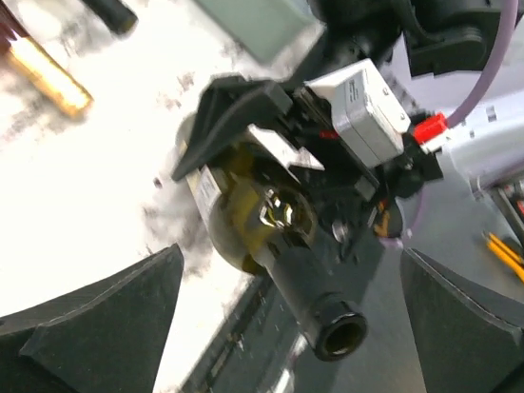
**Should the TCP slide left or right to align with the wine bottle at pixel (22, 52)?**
left

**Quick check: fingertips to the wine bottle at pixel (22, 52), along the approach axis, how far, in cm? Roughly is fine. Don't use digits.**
twenty-one centimetres

